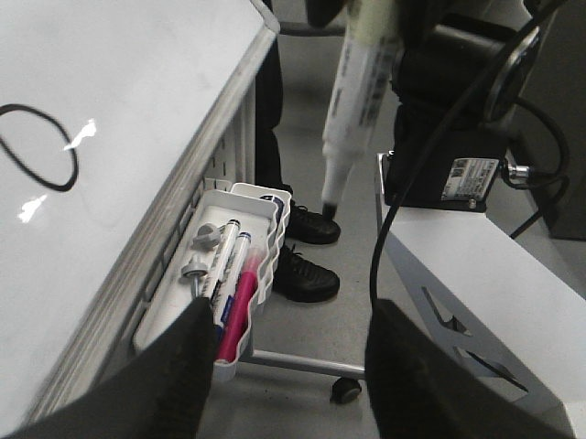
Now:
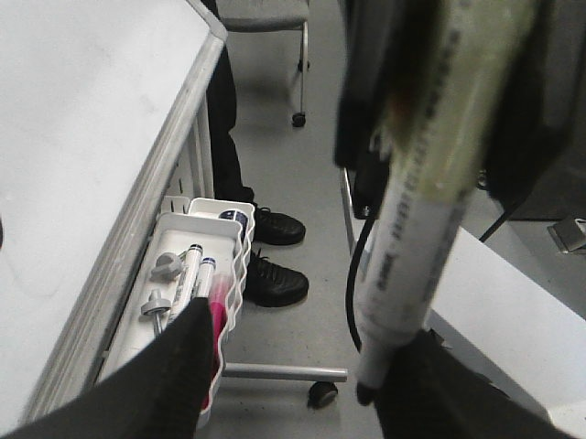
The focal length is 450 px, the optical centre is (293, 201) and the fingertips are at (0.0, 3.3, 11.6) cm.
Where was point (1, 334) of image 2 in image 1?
[69, 250]
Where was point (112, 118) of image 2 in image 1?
[172, 89]
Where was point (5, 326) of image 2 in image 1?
[73, 244]
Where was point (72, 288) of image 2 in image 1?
[130, 222]
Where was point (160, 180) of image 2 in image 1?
[209, 146]
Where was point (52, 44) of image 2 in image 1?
[128, 20]
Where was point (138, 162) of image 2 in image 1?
[192, 129]
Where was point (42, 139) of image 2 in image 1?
[115, 97]
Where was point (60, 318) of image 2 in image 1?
[118, 246]
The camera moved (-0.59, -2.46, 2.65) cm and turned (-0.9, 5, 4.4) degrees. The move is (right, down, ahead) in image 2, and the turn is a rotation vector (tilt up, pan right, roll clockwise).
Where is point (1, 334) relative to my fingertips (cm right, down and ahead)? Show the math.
In image 1: (69, 250)
Lens distortion: small
Without the rotation = (69, 250) rotated by (0.9, -5, -4.4) degrees = (23, 264)
Disparity in y = 264 - 334 = -70 px
Pixels from centre = 264 - 201 = 63 px
Depth = (focal length * move down - pixels from centre * move ahead) / disparity = (450 * (-2.46) - 63 * 2.65) / (-70) = (-1107 - 166.95) / (-70) = -1273.95 / (-70) = 18.2 cm
Right of the camera: about -11.6 cm
Down from the camera: about 5.4 cm
Offset = (right, down, depth) - fingertips = (-11.6, 5.4, 18.2) - (0.0, 3.3, 11.6) = (-11.6, 2.1, 6.6) cm
Is that point where the fingertips would close? no
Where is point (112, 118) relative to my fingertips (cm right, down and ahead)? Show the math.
In image 1: (172, 89)
Lens distortion: small
Without the rotation = (172, 89) rotated by (0.9, -5, -4.4) degrees = (119, 90)
Disparity in y = 90 - 118 = -28 px
Pixels from centre = 90 - 201 = -111 px
Depth = (focal length * move down - pixels from centre * move ahead) / disparity = (450 * (-2.46) - (-111) * 2.65) / (-28) = (-1107 - (-294.15)) / (-28) = -812.85 / (-28) = 29.0 cm
Right of the camera = (x - centre x) * depth / focal length = (112 - 293) * 29.0 / 450 = -11.7 cm
Down from the camera = (y - centre y) * depth / focal length = (118 - 201) * 29.0 / 450 = -5.3 cm
Offset = (right, down, depth) - fingertips = (-11.7, -5.3, 29.0) - (0.0, 3.3, 11.6) = (-11.7, -8.6, 17.4) cm
Is that point where the fingertips would close? no
